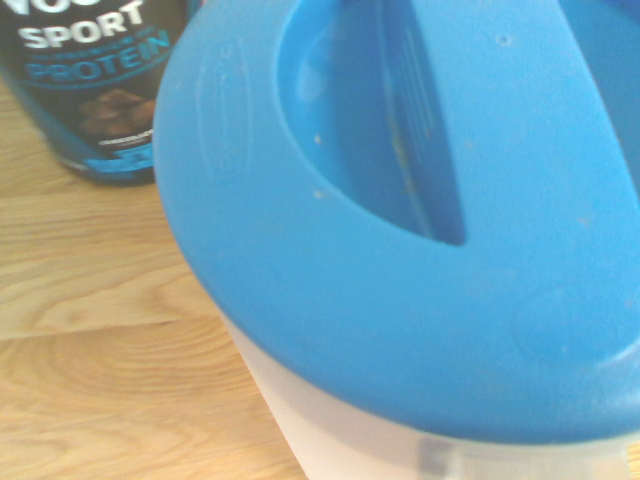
Looking at this photo, what's the depth of the point at <120, 182> (cm)? Leave out the unit. -> 39.2
Quick one: depth of the point at <237, 401> (cm)? Leave out the unit. -> 33.5
Determine whether the point at <35, 347> is positioned at a distance of less than 80cm from the camera. Reply YES or NO. -> YES
The point at <143, 270> vs the point at <102, 463>, which is nearer the lens? -> point at <102, 463>
how far apart the point at <35, 347> and the point at <34, 151>
In cm, please. Leave out the unit. -> 14.4
For this image, determine the depth of the point at <34, 151>. In cm, please. Leave out the unit. -> 42.0
Along the viewing direction, how far away is the point at <150, 50> (cm)? Leave out the unit. -> 31.4
